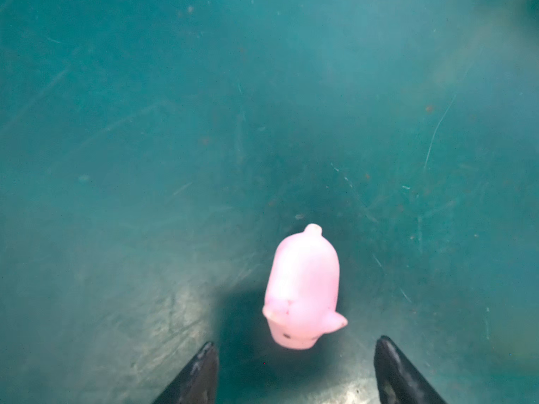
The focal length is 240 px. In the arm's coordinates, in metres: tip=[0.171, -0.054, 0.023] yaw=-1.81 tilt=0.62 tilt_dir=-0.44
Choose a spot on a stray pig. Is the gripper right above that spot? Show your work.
Stray pig: at (303, 292)
Going straight down, the gripper lands at: (292, 348)
Gap right in the image ≈ 0.003 m
Gap up in the image ≈ 0.021 m
Image right, in the arm's axes = (cos(yaw), sin(yaw)) = (cos(-1.81), sin(-1.81)) = (-0.237, -0.972)
Image up, in the arm's axes = (-sin(yaw), cos(yaw)) = (0.972, -0.237)
Move = gap right · image right + gap up · image up = 0.003 · (-0.237, -0.972) + 0.021 · (0.972, -0.237) = (0.020, -0.008) m
New position = tip + move = (0.171, -0.054) + (0.020, -0.008) = (0.191, -0.062) m
Length of the move = √(0.020² + (-0.008)²) = 0.022 m
Lined up (within 0.02 m)? 0.022 ≥ 0.02, so no
